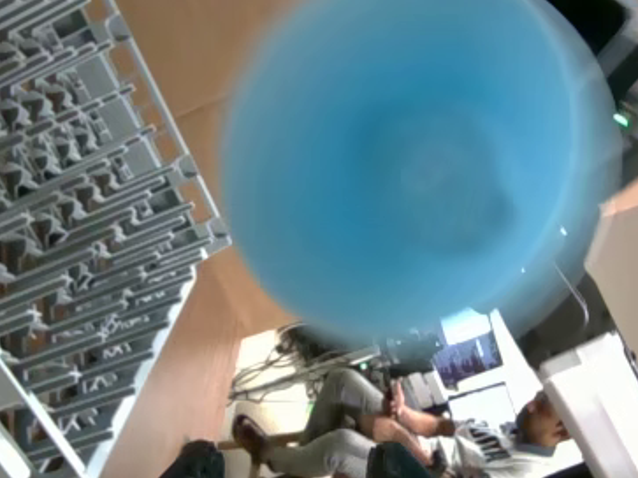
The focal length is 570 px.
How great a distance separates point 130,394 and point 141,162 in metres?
0.318

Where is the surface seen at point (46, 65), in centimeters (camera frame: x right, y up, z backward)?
(-25.7, 16.3, -53.2)

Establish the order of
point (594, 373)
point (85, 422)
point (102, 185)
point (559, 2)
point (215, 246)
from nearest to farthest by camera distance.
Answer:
point (559, 2) → point (594, 373) → point (85, 422) → point (102, 185) → point (215, 246)

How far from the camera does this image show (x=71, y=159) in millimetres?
624

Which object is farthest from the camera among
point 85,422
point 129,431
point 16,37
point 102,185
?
point 102,185

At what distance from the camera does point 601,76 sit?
0.774ft

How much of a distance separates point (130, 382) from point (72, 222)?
19.1 cm

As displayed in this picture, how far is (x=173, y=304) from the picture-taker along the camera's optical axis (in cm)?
64.2

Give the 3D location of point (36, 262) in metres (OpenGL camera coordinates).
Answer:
(-0.263, -0.022, -0.516)

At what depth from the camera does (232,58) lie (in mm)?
847

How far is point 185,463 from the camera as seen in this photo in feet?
0.268

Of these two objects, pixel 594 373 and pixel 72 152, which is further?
pixel 72 152

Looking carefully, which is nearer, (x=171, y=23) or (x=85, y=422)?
(x=85, y=422)

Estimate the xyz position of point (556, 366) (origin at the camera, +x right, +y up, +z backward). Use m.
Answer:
(0.141, -0.076, -0.342)

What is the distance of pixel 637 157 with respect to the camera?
31.0 cm

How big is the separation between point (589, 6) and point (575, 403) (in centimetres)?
23.5

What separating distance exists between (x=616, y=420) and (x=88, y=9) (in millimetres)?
678

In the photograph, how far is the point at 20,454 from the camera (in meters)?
0.354

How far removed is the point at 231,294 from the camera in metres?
1.016

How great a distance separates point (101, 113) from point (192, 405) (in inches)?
15.26

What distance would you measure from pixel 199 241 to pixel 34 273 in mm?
271

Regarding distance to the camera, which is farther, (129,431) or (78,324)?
(129,431)

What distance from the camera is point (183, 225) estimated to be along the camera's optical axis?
71.3 centimetres
